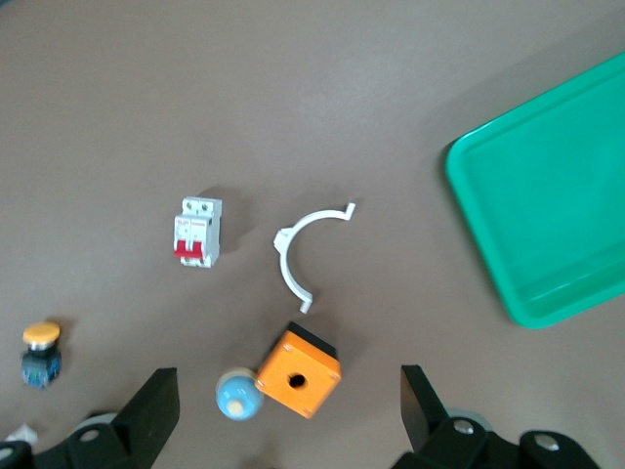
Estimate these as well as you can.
1. Which has the larger depth value, the surface at (335, 432) or the surface at (454, 34)?
surface at (335, 432)
2. What's the distance to the surface at (338, 67) from the camera position? Measure in inches. Leave out the unit.
17.1
3. What's the range from the camera to the surface at (386, 417)? Measure in inches. Leave out the unit.
21.2
4. At what distance from the camera does the surface at (298, 262) appear? Measure in inches. Leave out the unit.
19.2
5. What's the depth to the surface at (473, 391)? Measure in inches. Leave out the unit.
20.7
6. the depth at the surface at (42, 185)? Measure in inches. Leave out the unit.
18.5
7. Give the 3D distance separating the surface at (42, 185) and the surface at (338, 67). Measure in inches. Leave out the unit.
15.5
